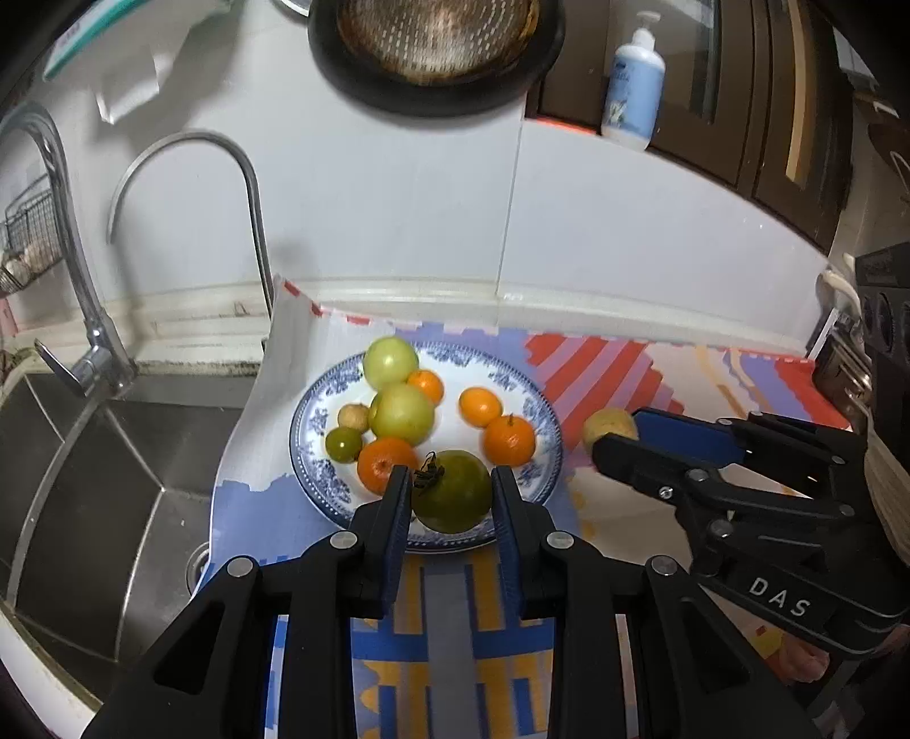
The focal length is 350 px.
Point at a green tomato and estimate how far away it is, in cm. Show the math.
Pixel: (342, 442)
Opposite edges: (340, 463), (346, 427)
Size in the image = √((346 - 340)² + (463 - 427)²) = 36 px
Real size ≈ 2.6 cm
Distance = focal length · real size / size in the image = 350 · 2.6 / 36 = 25.3 cm
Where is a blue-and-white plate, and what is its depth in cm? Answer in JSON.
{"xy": [333, 486], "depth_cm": 22.6}
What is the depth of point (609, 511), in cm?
23.7
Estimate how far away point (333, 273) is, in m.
0.356
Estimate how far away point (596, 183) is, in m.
0.300
